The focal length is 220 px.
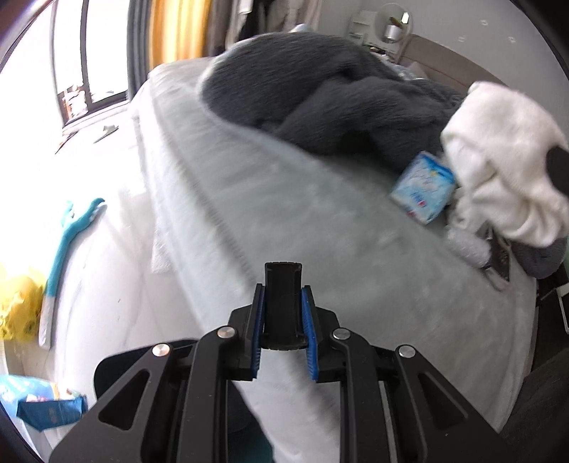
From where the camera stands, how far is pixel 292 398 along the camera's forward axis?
10.9cm

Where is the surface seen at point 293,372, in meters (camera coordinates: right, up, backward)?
(0.006, -0.081, -0.113)

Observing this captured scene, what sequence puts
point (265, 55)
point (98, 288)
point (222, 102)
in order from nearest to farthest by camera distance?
point (265, 55) → point (222, 102) → point (98, 288)

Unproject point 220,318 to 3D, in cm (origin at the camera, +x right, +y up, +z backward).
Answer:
(-5.0, -6.5, -16.1)

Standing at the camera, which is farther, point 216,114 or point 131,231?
point 131,231

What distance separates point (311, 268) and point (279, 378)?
0.258 feet

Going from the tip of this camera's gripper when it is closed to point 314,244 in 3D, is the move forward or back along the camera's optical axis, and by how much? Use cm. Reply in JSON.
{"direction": "forward", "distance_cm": 3.2}

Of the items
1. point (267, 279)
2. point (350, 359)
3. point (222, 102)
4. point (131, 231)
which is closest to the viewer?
point (350, 359)

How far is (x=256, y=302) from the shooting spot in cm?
10.0

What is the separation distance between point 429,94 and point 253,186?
488 mm

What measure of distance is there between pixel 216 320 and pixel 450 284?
0.213 m

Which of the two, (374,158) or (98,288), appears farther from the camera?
(98,288)

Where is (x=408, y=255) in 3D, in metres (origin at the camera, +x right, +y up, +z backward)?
(0.109, -0.017, -0.169)

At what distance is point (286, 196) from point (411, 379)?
0.168 m

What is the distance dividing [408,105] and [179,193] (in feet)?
0.904

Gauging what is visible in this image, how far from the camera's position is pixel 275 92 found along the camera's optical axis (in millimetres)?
198

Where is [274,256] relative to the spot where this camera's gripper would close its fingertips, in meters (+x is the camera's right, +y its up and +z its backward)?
(-0.006, 0.020, -0.024)

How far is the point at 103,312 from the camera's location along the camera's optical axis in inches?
17.78

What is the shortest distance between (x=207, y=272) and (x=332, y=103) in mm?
196

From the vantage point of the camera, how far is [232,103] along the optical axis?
0.218 m

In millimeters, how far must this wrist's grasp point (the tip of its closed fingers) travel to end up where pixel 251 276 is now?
28

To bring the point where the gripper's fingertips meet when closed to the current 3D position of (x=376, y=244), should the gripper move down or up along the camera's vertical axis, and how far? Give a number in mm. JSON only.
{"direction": "up", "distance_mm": 28}

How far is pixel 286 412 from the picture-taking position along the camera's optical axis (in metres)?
0.112

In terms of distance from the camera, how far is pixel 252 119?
0.234 metres

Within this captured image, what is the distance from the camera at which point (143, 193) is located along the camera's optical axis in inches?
29.30

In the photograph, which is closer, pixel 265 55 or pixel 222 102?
pixel 265 55

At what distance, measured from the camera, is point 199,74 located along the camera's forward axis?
0.456m
